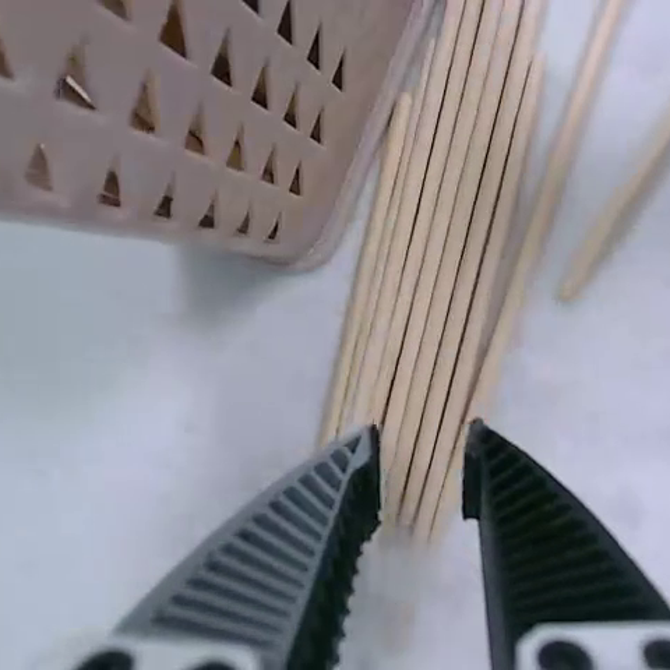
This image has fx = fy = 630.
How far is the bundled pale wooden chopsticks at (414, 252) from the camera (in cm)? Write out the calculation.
Actual size ≈ 4.4 cm
Endpoints: (365, 241), (502, 273)
Size in pixels = √((502 − 365)² + (273 − 241)²) = 141 px
Distance = focal length × actual size / size in pixels = 630 × 4.4 / 141 = 19.7 cm
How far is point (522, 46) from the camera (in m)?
0.185
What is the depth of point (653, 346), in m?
0.181
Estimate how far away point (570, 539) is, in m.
0.097
